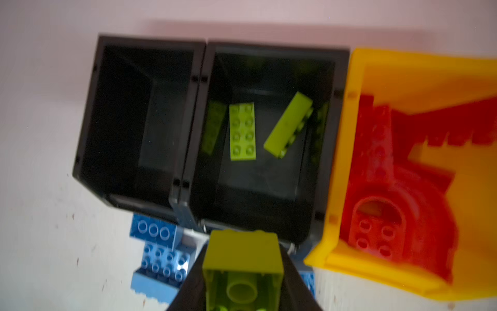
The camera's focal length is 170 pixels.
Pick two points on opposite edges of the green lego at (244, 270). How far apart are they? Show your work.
True size ≈ 3.2 cm
Edge pixels: (202, 270), (283, 270)
Apparent size = 283 - 202 = 81 px
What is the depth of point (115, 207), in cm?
21.9
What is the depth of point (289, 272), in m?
0.071
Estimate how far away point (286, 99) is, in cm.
21.3
